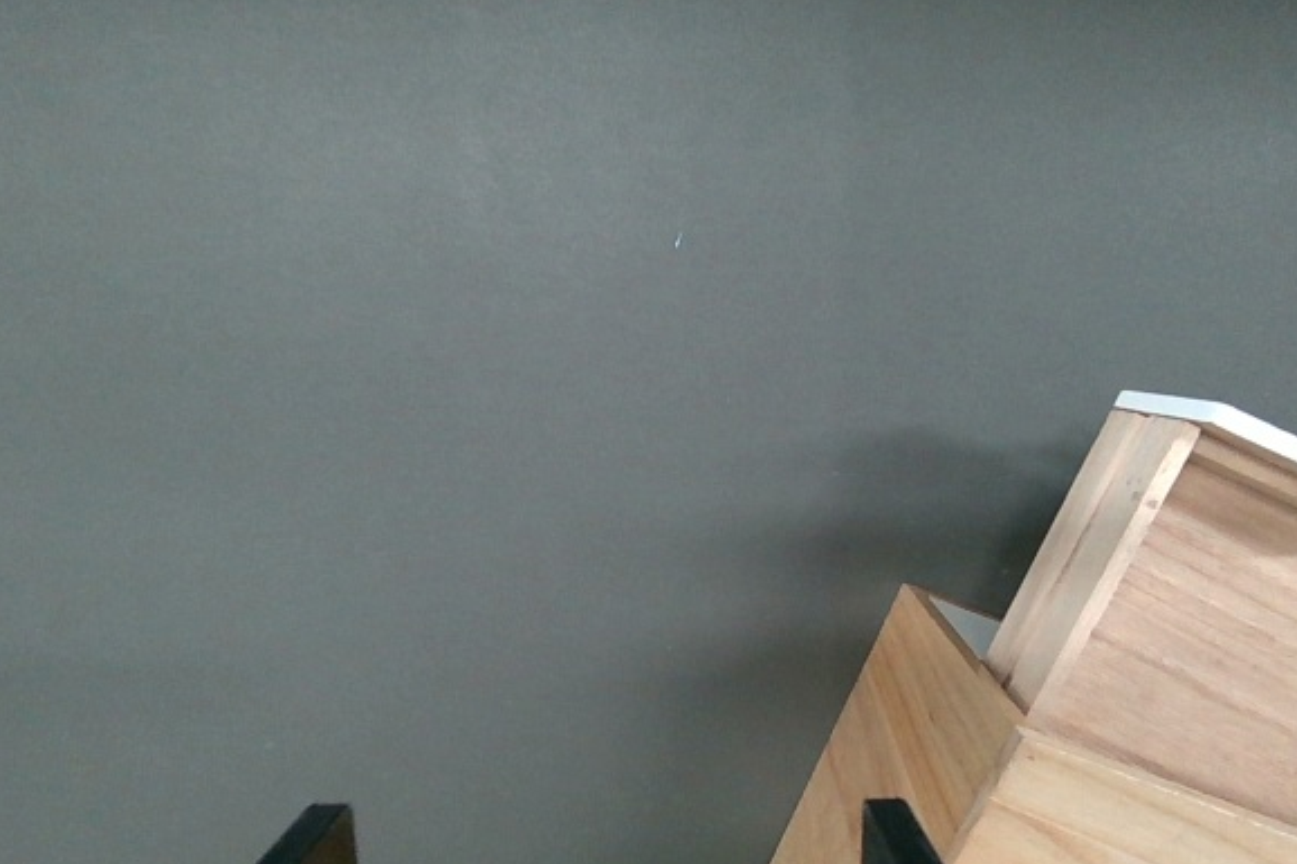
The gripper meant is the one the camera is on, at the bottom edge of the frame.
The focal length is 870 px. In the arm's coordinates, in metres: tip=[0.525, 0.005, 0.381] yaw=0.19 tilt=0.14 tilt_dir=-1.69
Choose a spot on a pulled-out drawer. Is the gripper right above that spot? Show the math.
Pulled-out drawer: at (1221, 656)
Where the gripper would land: (676, 493)
Offset right in the picture ≈ 0.273 m
Offset up in the picture ≈ -0.063 m
Picture right, in the arm's axes = (cos(yaw), sin(yaw)) = (cos(0.19), sin(0.19)) = (0.982, 0.189)
Picture up, in the arm's axes = (-sin(yaw), cos(yaw)) = (-0.189, 0.982)
Move = offset right × picture right + offset up × picture up = 0.273 × (0.982, 0.189) + (-0.063) × (-0.189, 0.982) = (0.280, -0.010) m
Goal = tip + move = (0.525, 0.005) + (0.280, -0.010) = (0.805, -0.005) m
Distance to move = √(0.280² + (-0.010)²) = 0.280 m
Lined up (within 0.02 m)? 0.280 ≥ 0.02, so no
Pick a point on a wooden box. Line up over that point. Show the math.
Wooden box: at (1028, 849)
Where the gripper would land: (676, 493)
Offset right in the picture ≈ 0.153 m
Offset up in the picture ≈ -0.117 m
Picture right, in the arm's axes = (cos(yaw), sin(yaw)) = (cos(0.19), sin(0.19)) = (0.982, 0.189)
Picture up, in the arm's axes = (-sin(yaw), cos(yaw)) = (-0.189, 0.982)
Move = offset right × picture right + offset up × picture up = 0.153 × (0.982, 0.189) + (-0.117) × (-0.189, 0.982) = (0.172, -0.086) m
Goal = tip + move = (0.525, 0.005) + (0.172, -0.086) = (0.697, -0.081) m
Distance to move = √(0.172² + (-0.086)²) = 0.192 m
Lined up before moving (within 0.02 m)? 0.192 ≥ 0.02, so no
